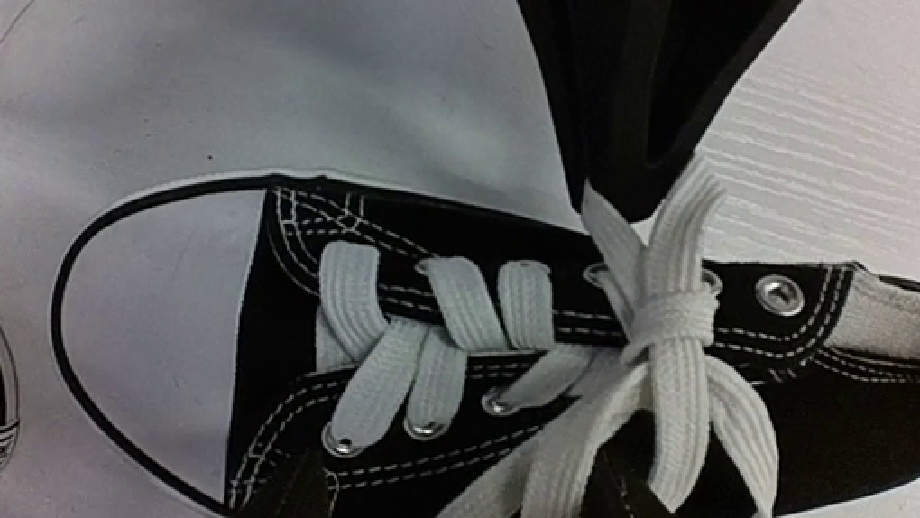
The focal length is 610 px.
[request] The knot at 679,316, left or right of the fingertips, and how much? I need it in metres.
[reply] 0.036 metres right
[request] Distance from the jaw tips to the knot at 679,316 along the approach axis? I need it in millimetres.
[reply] 14 millimetres
